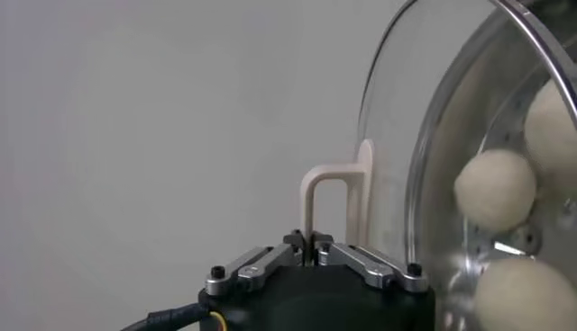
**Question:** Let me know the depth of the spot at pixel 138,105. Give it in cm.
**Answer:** The camera sees the spot at pixel 138,105 at a depth of 55.2 cm.

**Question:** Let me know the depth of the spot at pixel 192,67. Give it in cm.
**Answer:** The camera sees the spot at pixel 192,67 at a depth of 54.0 cm.

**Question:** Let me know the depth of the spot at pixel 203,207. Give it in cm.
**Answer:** The camera sees the spot at pixel 203,207 at a depth of 57.0 cm.

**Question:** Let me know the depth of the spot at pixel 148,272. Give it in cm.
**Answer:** The camera sees the spot at pixel 148,272 at a depth of 58.8 cm.

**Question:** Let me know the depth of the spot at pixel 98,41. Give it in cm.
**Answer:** The camera sees the spot at pixel 98,41 at a depth of 54.0 cm.

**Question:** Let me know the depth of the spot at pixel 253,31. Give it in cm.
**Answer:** The camera sees the spot at pixel 253,31 at a depth of 52.8 cm.

